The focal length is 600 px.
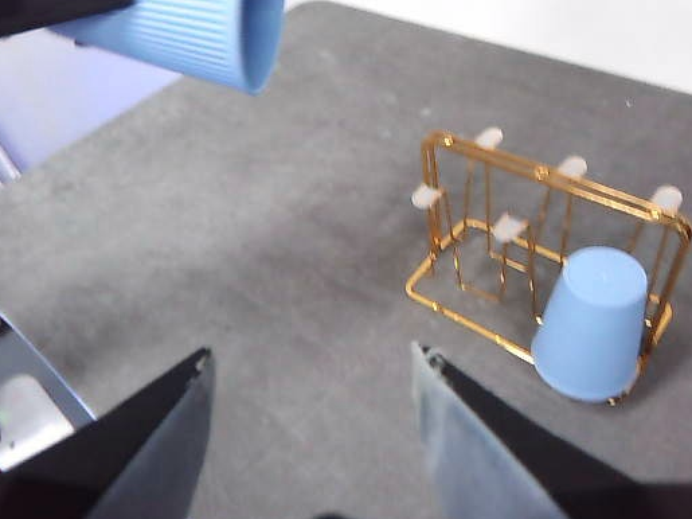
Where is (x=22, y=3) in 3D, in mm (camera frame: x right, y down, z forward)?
(-138, -109, 252)

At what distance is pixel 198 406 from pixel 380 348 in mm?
505

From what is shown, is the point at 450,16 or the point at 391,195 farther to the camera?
the point at 450,16

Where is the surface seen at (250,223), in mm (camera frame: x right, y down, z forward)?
(-120, -45, 753)

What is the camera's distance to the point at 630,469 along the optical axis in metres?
0.501

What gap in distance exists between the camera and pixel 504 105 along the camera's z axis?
83.9 centimetres

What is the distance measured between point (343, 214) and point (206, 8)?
0.498m

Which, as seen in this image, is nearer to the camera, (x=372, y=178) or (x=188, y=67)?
(x=188, y=67)

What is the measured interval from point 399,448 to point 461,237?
258 mm

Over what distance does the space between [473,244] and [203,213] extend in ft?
1.129

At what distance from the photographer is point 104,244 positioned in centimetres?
76.5

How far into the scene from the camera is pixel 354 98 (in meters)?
0.901

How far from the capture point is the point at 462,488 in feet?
0.343

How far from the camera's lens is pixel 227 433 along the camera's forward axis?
56.9 cm

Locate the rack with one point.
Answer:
(487,229)

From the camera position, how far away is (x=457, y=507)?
10.8cm

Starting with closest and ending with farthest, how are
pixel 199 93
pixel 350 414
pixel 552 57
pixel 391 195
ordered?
pixel 350 414, pixel 391 195, pixel 552 57, pixel 199 93

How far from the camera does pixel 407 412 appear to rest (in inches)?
22.06
